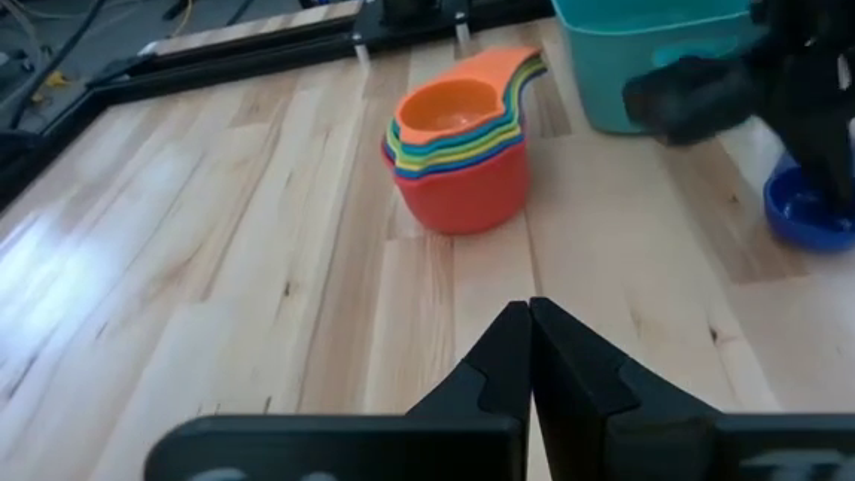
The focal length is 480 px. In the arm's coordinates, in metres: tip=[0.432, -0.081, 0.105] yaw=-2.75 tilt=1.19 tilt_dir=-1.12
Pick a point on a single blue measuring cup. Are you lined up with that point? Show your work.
Single blue measuring cup: pixel (822, 218)
Spot straight below the gripper: below the image
Error right in the image ≈ 0.144 m
Error up in the image ≈ 0.111 m
Image right, in the arm's axes = (cos(yaw), sin(yaw)) = (cos(-2.75), sin(-2.75)) = (-0.924, -0.382)
Image up, in the arm's axes = (-sin(yaw), cos(yaw)) = (0.382, -0.924)
Move = error right × image right + error up × image up = 0.144 × (-0.924, -0.382) + 0.111 × (0.382, -0.924) = (-0.091, -0.158) m
New position = tip + move = (0.432, -0.081) + (-0.091, -0.158) = (0.341, -0.239) m
Length of the move = √((-0.091)² + (-0.158)²) = 0.182 m
Lined up (within 0.02 m)? 0.182 ≥ 0.02, so no
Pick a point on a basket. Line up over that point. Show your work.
Basket: pixel (641, 37)
Spot straight below the gripper: below the image
Error right in the image ≈ 0.077 m
Error up in the image ≈ 0.204 m
Image right, in the arm's axes = (cos(yaw), sin(yaw)) = (cos(-2.75), sin(-2.75)) = (-0.924, -0.382)
Image up, in the arm's axes = (-sin(yaw), cos(yaw)) = (0.382, -0.924)
Move = error right × image right + error up × image up = 0.077 × (-0.924, -0.382) + 0.204 × (0.382, -0.924) = (0.007, -0.218) m
New position = tip + move = (0.432, -0.081) + (0.007, -0.218) = (0.439, -0.299) m
Length of the move = √(0.007² + (-0.218)²) = 0.218 m
Lined up before the move (within 0.02 m)? 0.218 ≥ 0.02, so no
